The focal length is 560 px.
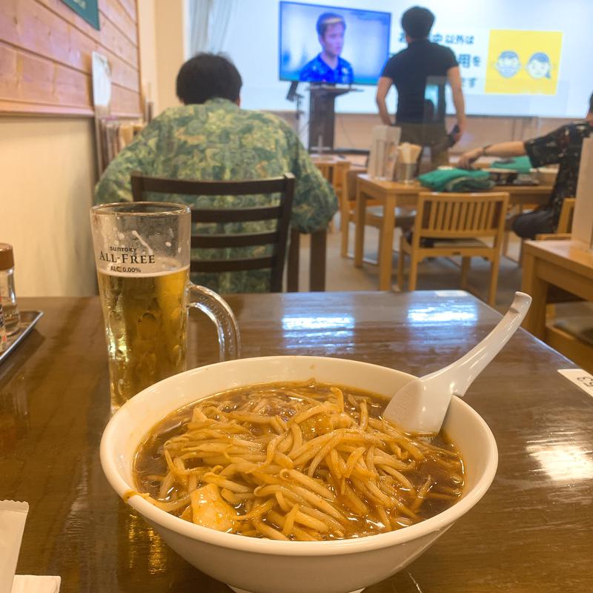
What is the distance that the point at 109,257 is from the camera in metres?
0.64

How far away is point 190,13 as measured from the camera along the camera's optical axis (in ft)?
22.8

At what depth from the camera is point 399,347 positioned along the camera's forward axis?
2.89 feet

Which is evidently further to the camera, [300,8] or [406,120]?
[300,8]

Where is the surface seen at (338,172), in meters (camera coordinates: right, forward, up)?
(0.40, 5.37, 1.19)

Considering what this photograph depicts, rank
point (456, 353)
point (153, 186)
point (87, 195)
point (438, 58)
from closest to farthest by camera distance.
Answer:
point (456, 353) < point (153, 186) < point (87, 195) < point (438, 58)

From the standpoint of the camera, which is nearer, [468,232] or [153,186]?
[153,186]

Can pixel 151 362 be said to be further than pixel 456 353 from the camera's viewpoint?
No

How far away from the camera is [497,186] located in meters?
3.71

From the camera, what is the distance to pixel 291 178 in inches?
65.7

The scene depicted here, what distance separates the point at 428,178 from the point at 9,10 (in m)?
2.53

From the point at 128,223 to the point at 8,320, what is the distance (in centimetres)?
42

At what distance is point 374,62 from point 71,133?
6017mm

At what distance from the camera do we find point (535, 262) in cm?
187

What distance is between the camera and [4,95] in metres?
1.43

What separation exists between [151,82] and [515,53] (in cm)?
539

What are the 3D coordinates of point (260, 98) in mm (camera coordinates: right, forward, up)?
(-480, 7453, 2638)

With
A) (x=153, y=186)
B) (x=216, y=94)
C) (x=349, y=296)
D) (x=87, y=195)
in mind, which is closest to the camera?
(x=349, y=296)

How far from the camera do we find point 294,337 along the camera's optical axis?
91 centimetres

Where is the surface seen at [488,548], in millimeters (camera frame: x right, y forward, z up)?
(155, 452, -205)

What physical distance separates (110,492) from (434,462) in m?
0.30

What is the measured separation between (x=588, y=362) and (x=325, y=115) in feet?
18.0

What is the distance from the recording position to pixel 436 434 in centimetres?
50
